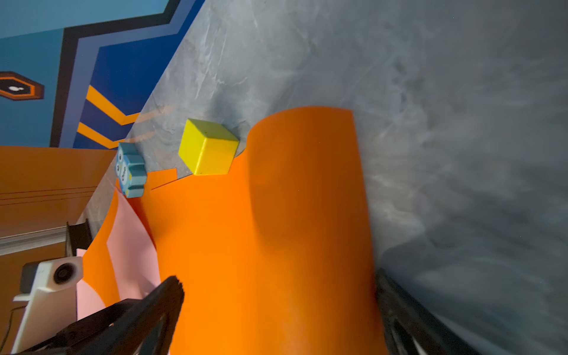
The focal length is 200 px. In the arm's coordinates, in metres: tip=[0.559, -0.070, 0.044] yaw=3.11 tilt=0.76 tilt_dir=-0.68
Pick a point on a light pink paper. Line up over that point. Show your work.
Light pink paper: at (133, 253)
Where the gripper would land: (313, 260)
Gap right in the picture: about -0.323 m
Gap up in the picture: about -0.079 m (measured in the arm's xy plane; from this camera angle, the point appears above the landing spot)
Picture right, in the arm's axes = (cos(yaw), sin(yaw)) = (cos(3.11), sin(3.11)) = (-1.000, 0.032)
Picture up, in the arm's axes = (-sin(yaw), cos(yaw)) = (-0.032, -1.000)
Move = gap right * picture right + gap up * picture up = -0.323 * (-1.000, 0.032) + (-0.079) * (-0.032, -1.000) = (0.326, 0.069) m
Target = tip + move = (0.559, -0.070) + (0.326, 0.069) = (0.885, -0.001) m
Length of the move = sqrt(0.326^2 + 0.069^2) = 0.333 m
Lined up before the move (within 0.02 m)? 0.333 >= 0.02, so no
